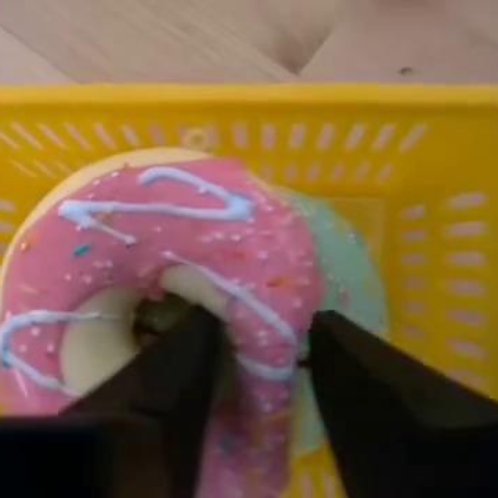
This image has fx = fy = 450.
Query: Is the pale green doughnut seen at column 356, row 299 right or left of the gripper's fingertips from this viewpoint?
Result: right
Query: Quick one: is the gripper right or left of the pink-iced doughnut seen at column 183, row 277 in the frame?
Result: right
Query: Should the gripper be moved down or up in the picture so that it moves away from the pink-iced doughnut seen at column 183, row 277?
Result: down
